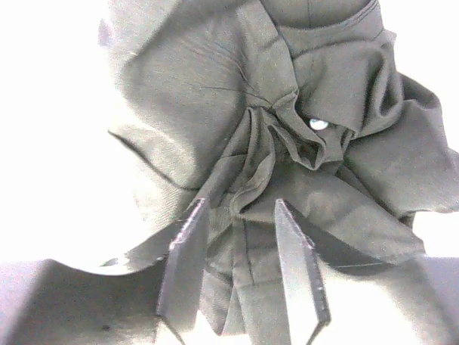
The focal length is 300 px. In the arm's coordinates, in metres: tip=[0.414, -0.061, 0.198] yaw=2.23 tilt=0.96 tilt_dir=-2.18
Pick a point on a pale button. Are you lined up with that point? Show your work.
Pale button: pixel (318, 125)
Going straight down, the gripper lands at: (274, 197)
Offset right in the image ≈ 0.028 m
Offset up in the image ≈ 0.048 m
Image right, in the arm's axes = (cos(yaw), sin(yaw)) = (cos(2.23), sin(2.23)) = (-0.612, 0.790)
Image up, in the arm's axes = (-sin(yaw), cos(yaw)) = (-0.790, -0.612)
Move = offset right × image right + offset up × image up = 0.028 × (-0.612, 0.790) + 0.048 × (-0.790, -0.612) = (-0.055, -0.007) m
Goal = tip + move = (0.414, -0.061) + (-0.055, -0.007) = (0.359, -0.068) m
Distance to move = √((-0.055)² + (-0.007)²) = 0.055 m
Lined up (within 0.02 m)? 0.055 ≥ 0.02, so no
